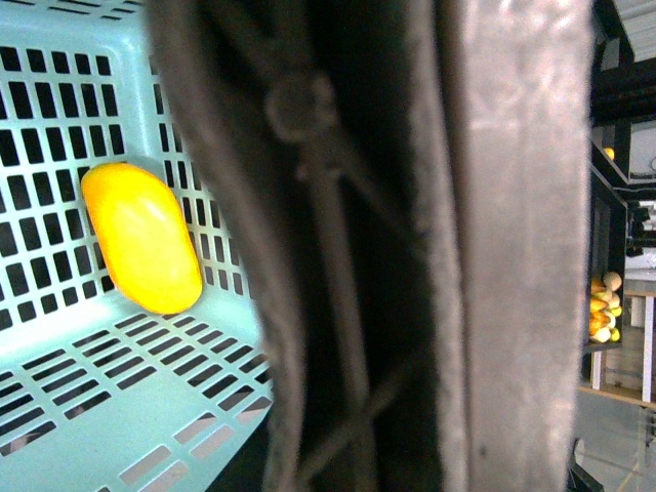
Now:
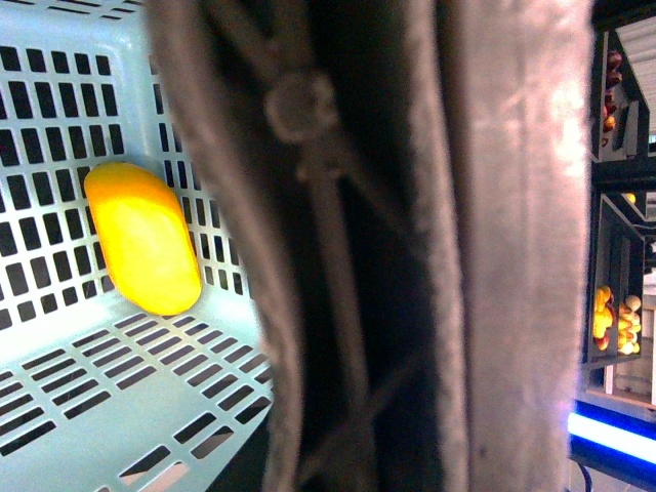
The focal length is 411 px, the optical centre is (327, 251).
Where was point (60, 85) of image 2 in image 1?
[61, 85]
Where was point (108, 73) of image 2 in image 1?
[108, 73]
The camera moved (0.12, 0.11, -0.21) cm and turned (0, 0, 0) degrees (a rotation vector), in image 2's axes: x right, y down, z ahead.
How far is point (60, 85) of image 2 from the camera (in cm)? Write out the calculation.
In image 1: (61, 85)
Lens distortion: small
With the camera's turn undone = (61, 85) rotated by (0, 0, 0) degrees = (61, 85)
Disparity in x = 61 − 60 = 1 px, too small to triangulate
Depth by eye ≈ 25.4 cm
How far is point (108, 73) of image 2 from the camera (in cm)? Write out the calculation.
In image 1: (108, 73)
Lens distortion: small
With the camera's turn undone = (108, 73) rotated by (0, 0, 0) degrees = (108, 73)
Disparity in x = 108 − 108 = 0 px, too small to triangulate
Depth by eye ≈ 27.4 cm
